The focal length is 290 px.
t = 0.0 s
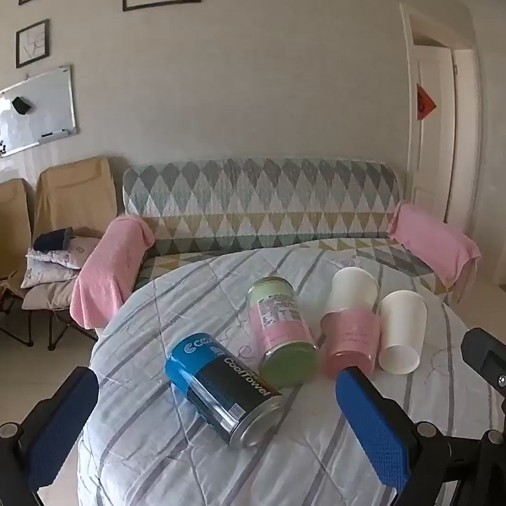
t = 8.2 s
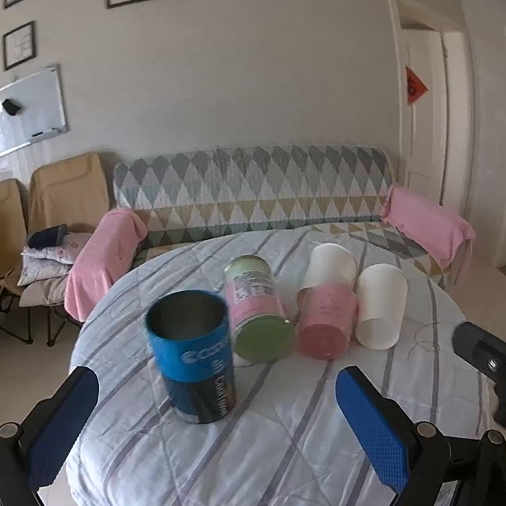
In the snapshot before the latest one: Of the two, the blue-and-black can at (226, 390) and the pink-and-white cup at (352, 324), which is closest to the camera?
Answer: The blue-and-black can, it seems.
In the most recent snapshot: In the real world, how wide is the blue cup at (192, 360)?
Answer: Close to 57mm.
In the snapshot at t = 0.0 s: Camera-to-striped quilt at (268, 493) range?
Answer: I'd say 190mm.
